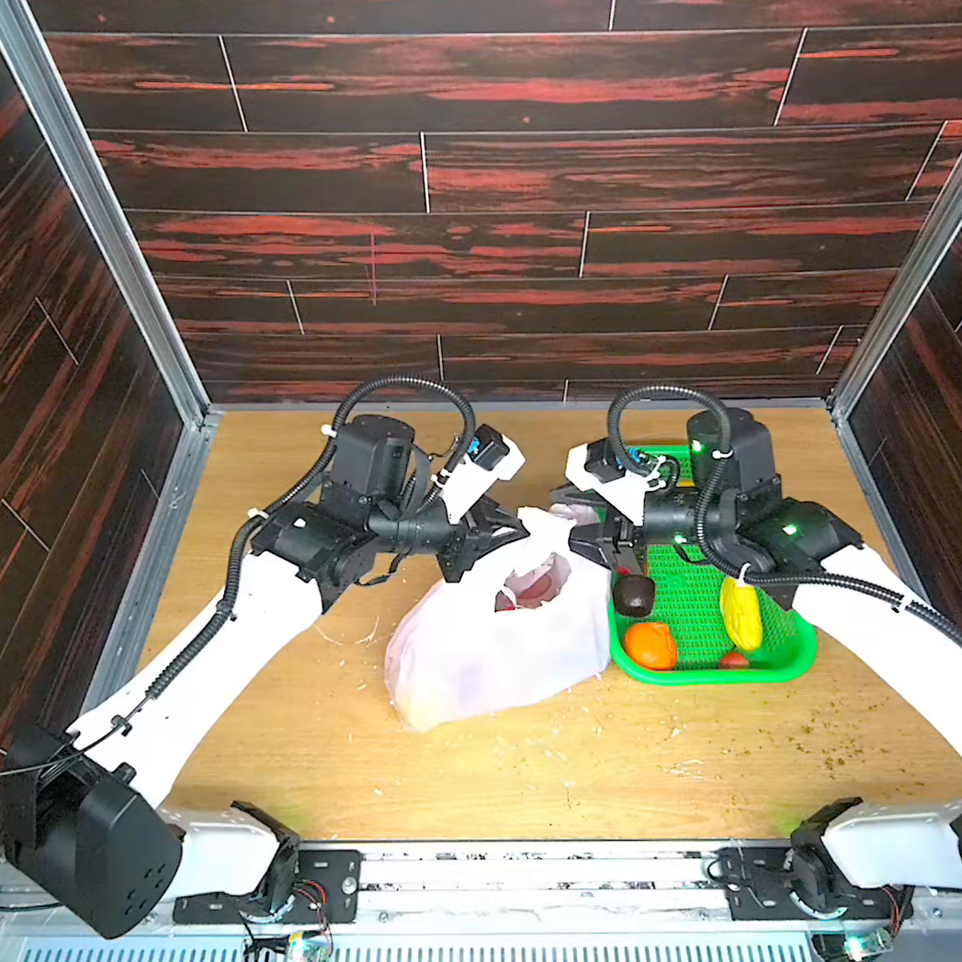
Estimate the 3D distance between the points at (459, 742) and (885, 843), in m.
0.470
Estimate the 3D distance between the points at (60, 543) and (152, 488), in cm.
25.4
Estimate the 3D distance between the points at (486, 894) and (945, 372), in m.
0.935
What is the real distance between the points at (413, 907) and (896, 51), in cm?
112.9
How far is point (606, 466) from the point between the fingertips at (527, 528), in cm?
15.7
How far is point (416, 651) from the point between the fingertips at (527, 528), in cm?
18.3
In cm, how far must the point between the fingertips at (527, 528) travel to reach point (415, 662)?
19.2
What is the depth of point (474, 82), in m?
0.810
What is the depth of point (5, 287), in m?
0.779
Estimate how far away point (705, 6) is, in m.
0.758
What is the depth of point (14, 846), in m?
0.430
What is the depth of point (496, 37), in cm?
77.9
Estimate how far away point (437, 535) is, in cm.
63.6
